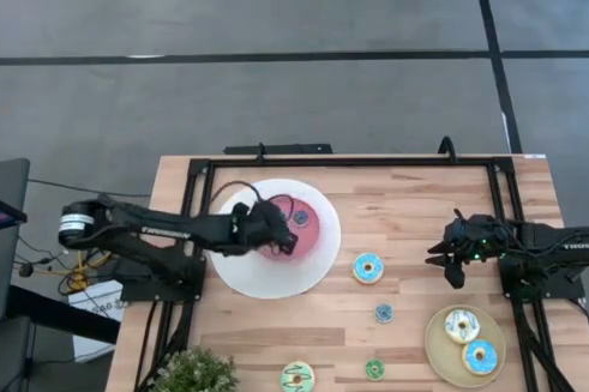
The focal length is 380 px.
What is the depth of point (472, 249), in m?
0.892
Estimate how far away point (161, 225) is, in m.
0.722
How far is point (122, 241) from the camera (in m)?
0.771
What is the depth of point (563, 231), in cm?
79.2
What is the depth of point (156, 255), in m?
0.859
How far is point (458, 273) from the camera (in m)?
0.880
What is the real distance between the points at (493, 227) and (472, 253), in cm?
11.6
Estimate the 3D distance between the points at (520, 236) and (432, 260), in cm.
22.0
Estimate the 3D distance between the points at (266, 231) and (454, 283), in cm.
44.3
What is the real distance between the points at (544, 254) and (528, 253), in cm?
3.8
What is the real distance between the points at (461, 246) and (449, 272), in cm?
6.7
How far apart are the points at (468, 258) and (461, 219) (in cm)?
11.1
